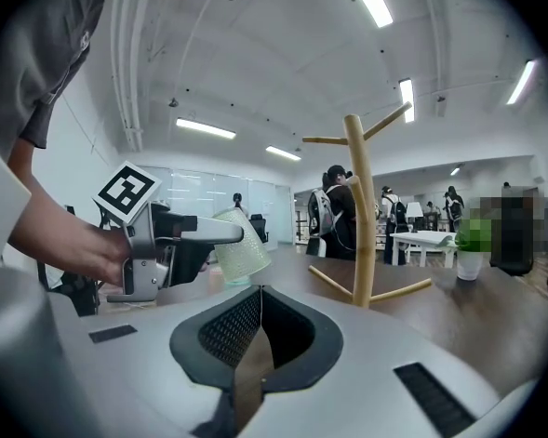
[request] Estimate the distance between the camera and point (248, 246).
[reply] roughly 0.20 metres
[request] Find the distance between point (230, 178) and the camera.
[reply] roughly 3.87 metres
[request] Can you tell how far point (157, 102) is from the camera?
[reply] roughly 1.88 metres
[request] Point (168, 188) closer than 2 metres to the lens? Return a boolean.
[reply] false
